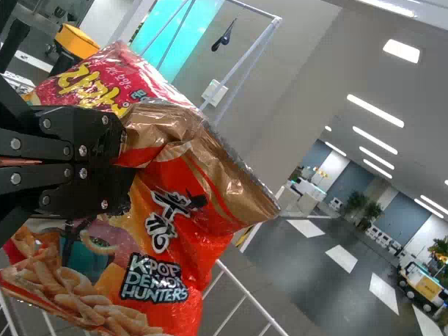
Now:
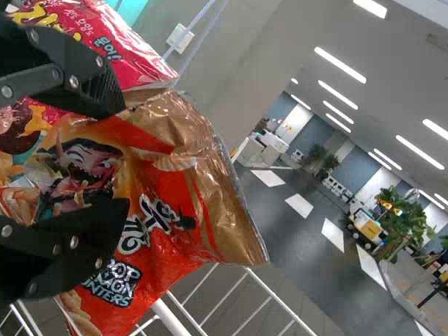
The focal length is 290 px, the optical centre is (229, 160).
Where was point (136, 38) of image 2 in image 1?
[171, 90]
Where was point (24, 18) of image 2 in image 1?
[70, 77]
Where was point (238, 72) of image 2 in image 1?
[272, 121]
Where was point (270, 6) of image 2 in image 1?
[301, 58]
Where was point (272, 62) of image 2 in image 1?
[305, 110]
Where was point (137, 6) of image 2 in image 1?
[175, 66]
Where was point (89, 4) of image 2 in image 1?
[128, 61]
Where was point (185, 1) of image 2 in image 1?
[219, 59]
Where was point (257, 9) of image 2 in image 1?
[288, 62]
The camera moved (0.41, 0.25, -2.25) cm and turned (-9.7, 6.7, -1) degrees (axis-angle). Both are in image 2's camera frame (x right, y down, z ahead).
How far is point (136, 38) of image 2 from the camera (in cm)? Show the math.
Same point in image 1: (171, 90)
Lens distortion: small
With the camera's turn undone = (171, 90) rotated by (9.7, -6.7, 1) degrees = (132, 31)
Shift in y = 31 − 38 = -7 px, too small to triangulate
Estimated depth ≈ 31.2 cm
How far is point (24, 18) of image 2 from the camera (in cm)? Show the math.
Same point in image 1: (70, 77)
Lens distortion: small
With the camera's turn undone = (70, 77) rotated by (9.7, -6.7, 1) degrees = (11, 8)
Shift in x = 11 − 24 = -13 px
Pixels from centre = 11 − 229 = -218 px
Depth = (focal length × move right − pixels from centre × move ahead) / shift = (290 × 0.41 − (-218) × (-2.25)) / (-13) = (118.9 − 490.5) / (-13) = -371.6 / (-13) = 28.6 cm
